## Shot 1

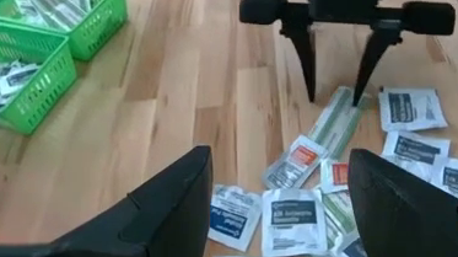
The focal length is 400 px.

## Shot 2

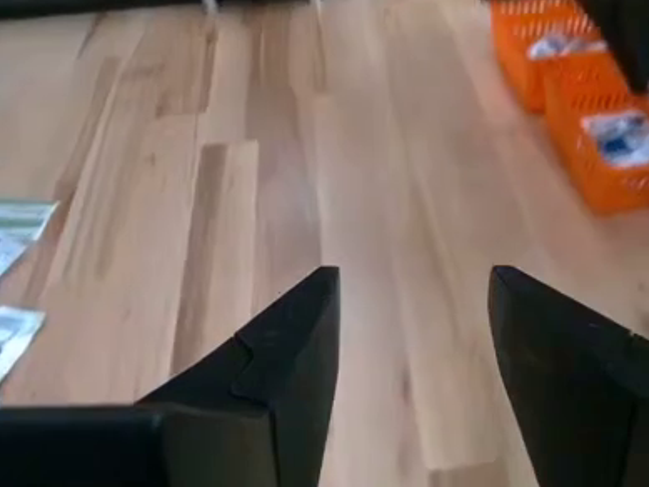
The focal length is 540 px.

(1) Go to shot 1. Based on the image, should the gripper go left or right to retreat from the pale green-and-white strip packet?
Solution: left
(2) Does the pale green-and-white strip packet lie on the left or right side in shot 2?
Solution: left
